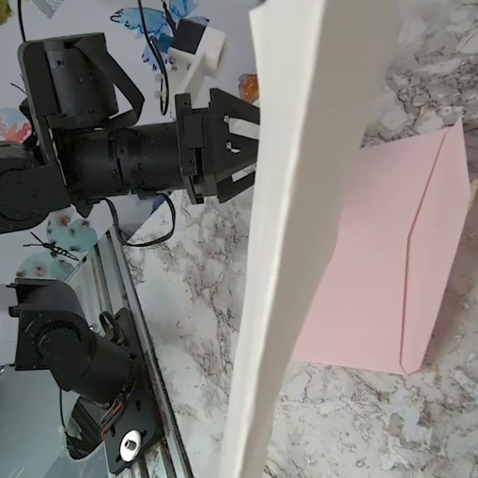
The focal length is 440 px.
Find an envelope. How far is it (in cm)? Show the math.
Position in the image: (386, 261)
Endpoints: (355, 367), (429, 133)
Apparent size = √((429 - 355)² + (367 - 133)²) = 245 px
Physical size ≈ 20.7 cm
Depth = focal length · physical size / apparent size = 440 · 20.7 / 245 = 37.2 cm
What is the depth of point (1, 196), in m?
0.322
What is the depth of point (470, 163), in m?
0.367
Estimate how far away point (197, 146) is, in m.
0.340
